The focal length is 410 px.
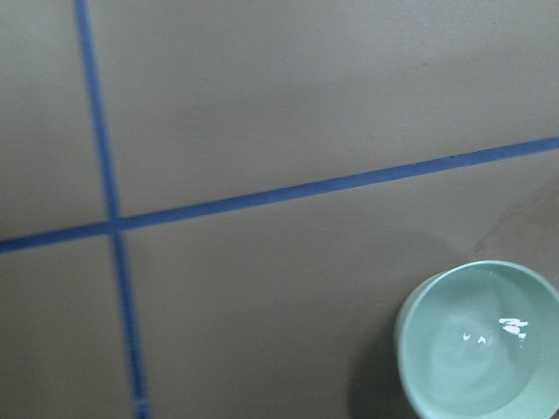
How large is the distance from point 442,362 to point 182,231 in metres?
0.218

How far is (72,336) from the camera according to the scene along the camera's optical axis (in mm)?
301

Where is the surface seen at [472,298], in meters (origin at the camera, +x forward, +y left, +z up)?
(0.307, -0.145, -0.065)

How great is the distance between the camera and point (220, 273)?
0.308 m

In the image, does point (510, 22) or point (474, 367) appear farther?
point (510, 22)

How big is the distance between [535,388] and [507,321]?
0.049 m

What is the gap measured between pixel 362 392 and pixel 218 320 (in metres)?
0.121

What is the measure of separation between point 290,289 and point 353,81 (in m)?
0.169

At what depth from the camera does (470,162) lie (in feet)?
1.046

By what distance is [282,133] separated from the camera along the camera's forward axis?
314 millimetres

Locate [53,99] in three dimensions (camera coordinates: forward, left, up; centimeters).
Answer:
(30.7, 17.1, 8.5)

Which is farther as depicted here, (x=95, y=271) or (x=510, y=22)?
(x=510, y=22)

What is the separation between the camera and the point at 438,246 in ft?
1.035

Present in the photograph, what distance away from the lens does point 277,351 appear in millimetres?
307

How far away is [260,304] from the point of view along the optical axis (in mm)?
308

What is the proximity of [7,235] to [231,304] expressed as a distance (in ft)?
0.572

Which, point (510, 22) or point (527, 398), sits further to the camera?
point (510, 22)

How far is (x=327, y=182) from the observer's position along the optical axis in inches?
12.37

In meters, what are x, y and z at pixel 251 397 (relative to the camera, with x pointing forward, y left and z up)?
(0.304, 0.021, -0.139)

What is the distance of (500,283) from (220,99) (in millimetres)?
255

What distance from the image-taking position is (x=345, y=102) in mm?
317
